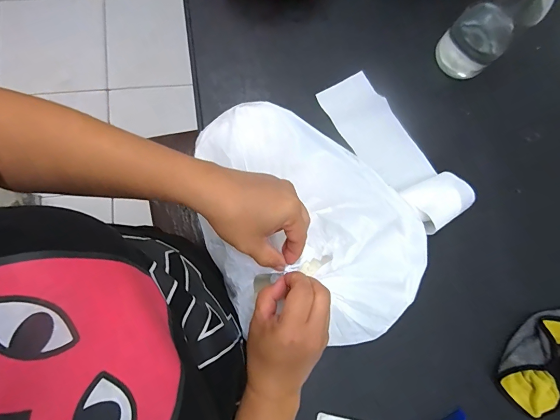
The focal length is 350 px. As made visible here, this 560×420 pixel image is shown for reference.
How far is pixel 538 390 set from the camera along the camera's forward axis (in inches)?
22.28

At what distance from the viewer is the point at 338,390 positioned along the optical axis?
1.833ft

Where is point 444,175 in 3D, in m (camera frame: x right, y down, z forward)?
(0.279, -0.060, 0.592)

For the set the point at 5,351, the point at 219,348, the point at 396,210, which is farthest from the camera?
the point at 396,210

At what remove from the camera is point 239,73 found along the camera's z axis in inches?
24.23

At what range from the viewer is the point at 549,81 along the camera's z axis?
63.8 cm

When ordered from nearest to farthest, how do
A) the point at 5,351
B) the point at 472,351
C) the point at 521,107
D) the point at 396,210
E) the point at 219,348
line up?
the point at 5,351 < the point at 219,348 < the point at 396,210 < the point at 472,351 < the point at 521,107

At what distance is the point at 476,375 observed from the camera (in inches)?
22.29

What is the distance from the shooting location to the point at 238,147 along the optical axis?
42.1 centimetres

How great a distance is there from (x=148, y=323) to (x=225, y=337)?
0.127m

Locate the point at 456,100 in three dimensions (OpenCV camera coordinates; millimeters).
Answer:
(328, -204, 648)

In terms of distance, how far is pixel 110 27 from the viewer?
1.367 m

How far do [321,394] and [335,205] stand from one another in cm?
33.6

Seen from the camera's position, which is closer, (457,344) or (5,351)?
(5,351)

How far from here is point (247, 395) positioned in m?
0.321

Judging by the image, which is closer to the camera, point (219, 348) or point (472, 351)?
point (219, 348)

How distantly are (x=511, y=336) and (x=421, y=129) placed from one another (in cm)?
37.9

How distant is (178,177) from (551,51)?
734mm

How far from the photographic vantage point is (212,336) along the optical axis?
1.030ft

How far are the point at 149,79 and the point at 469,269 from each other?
130.8 cm

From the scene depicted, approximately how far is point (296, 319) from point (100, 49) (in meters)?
1.494

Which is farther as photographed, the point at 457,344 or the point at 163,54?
the point at 163,54

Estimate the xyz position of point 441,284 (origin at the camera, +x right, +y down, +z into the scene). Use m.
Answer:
(0.272, 0.126, 0.590)
